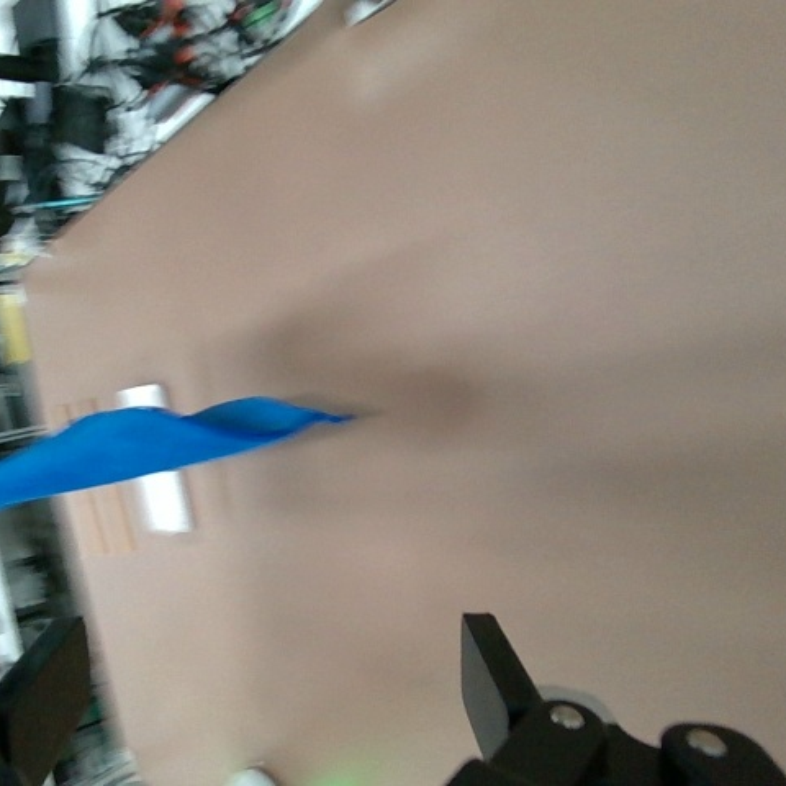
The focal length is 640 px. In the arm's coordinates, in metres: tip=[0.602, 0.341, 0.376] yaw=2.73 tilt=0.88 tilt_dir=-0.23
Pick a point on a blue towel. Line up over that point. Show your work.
Blue towel: at (113, 446)
Going straight down, the gripper lands at: (748, 388)
Error right in the image ≈ -0.371 m
Error up in the image ≈ -0.072 m
Image right, in the arm's axes = (cos(yaw), sin(yaw)) = (cos(2.73), sin(2.73)) = (-0.916, 0.400)
Image up, in the arm's axes = (-sin(yaw), cos(yaw)) = (-0.400, -0.916)
Move = error right × image right + error up × image up = -0.371 × (-0.916, 0.400) + (-0.072) × (-0.400, -0.916) = (0.369, -0.082) m
Target = tip + move = (0.602, 0.341) + (0.369, -0.082) = (0.971, 0.259) m
Distance to move = √(0.369² + (-0.082)²) = 0.378 m
Lined up before the move (within 0.02 m)? 0.378 ≥ 0.02, so no
